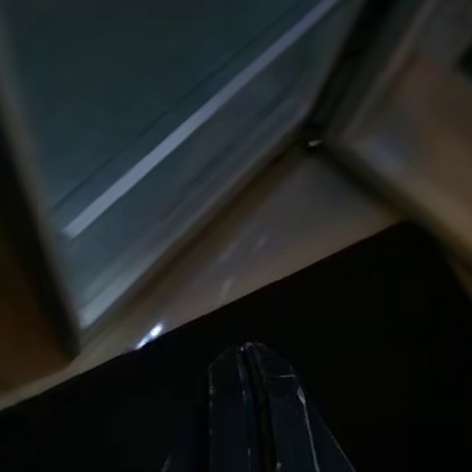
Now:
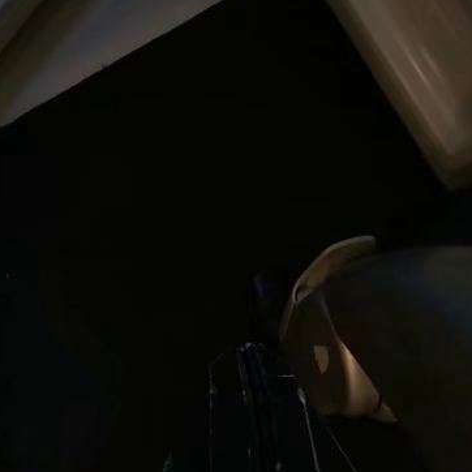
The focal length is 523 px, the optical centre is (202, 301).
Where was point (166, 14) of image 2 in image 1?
[275, 258]
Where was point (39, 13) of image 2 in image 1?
[172, 252]
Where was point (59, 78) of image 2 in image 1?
[185, 306]
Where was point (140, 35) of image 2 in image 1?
[254, 274]
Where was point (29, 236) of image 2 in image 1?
[152, 449]
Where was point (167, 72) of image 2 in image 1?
[277, 305]
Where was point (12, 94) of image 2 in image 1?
[144, 317]
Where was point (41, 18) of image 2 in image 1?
[173, 256]
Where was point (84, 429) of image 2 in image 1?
out of view
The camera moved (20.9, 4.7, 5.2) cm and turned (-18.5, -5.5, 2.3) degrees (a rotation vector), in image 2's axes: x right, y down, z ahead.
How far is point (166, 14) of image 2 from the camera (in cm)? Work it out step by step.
Match in image 1: (275, 258)
Lens distortion: small
With the camera's turn undone = (275, 258) rotated by (18.5, 5.5, -2.3) degrees = (330, 70)
Parallax in x = 330 - 166 = 164 px
Pixels from centre = 330 - 202 = 128 px
Depth = (focal length * move right - pixels from centre * move ahead) / parallax = (523 * 20.9 - 128 * 5.2) / 164 = (10930.7 - 665.6) / 164 = 10265.1 / 164 = 62.6 cm
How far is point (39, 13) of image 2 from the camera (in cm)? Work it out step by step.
Match in image 1: (172, 252)
Lens distortion: small
With the camera's turn undone = (172, 252) rotated by (18.5, 5.5, -2.3) degrees = (217, 70)
Parallax in x = 217 - 39 = 178 px
Pixels from centre = 217 - 202 = 15 px
Depth = (focal length * move right - pixels from centre * move ahead) / parallax = (523 * 20.9 - 15 * 5.2) / 178 = (10930.7 - 78) / 178 = 10852.7 / 178 = 61.0 cm
